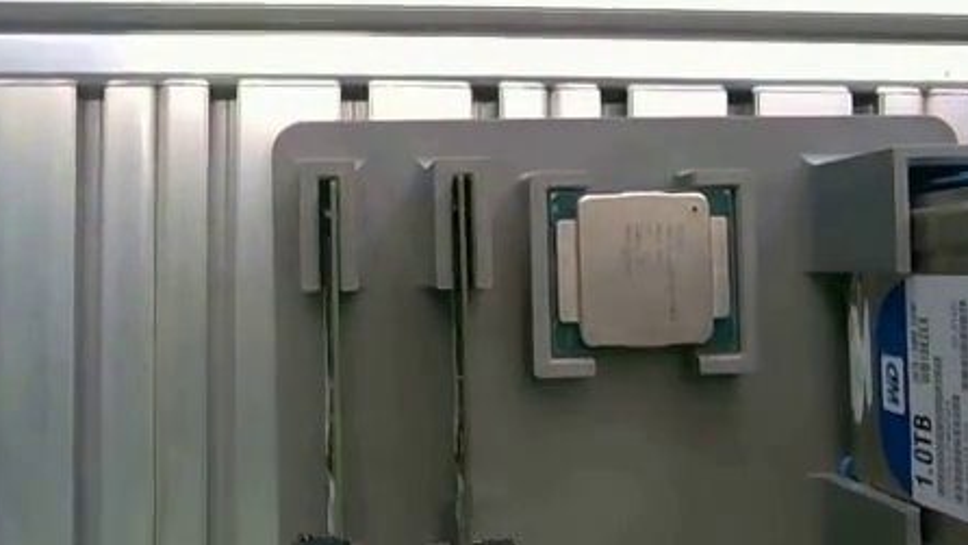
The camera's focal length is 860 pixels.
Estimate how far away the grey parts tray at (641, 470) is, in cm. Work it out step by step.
Actual size ≈ 16.9 cm
Edges: (281, 415), (847, 409)
Size in pixels = √((847 - 281)² + (415 - 409)²) = 566 px
Depth = focal length · actual size / size in pixels = 860 · 16.9 / 566 = 25.7 cm
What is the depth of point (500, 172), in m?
0.253
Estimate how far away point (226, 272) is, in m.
0.261
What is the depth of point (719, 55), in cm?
26.5
